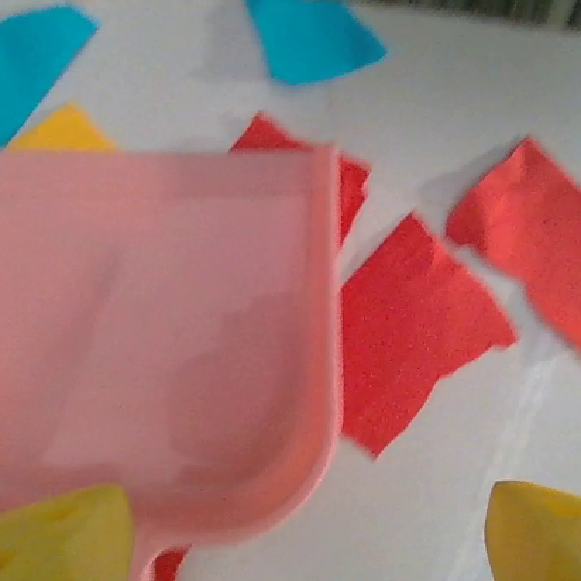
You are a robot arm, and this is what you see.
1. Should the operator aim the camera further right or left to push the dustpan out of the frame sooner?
right
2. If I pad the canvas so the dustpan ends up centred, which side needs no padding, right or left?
right
